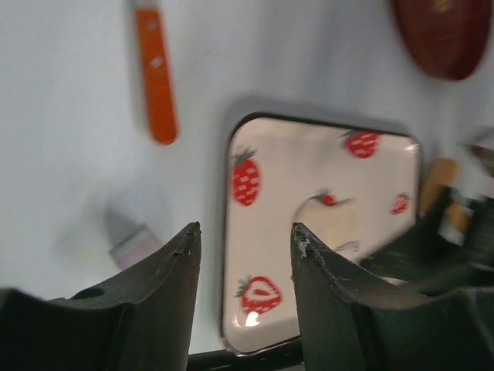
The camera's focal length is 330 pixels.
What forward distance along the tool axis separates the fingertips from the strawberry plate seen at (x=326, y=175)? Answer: 0.204 m
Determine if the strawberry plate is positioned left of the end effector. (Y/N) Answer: N
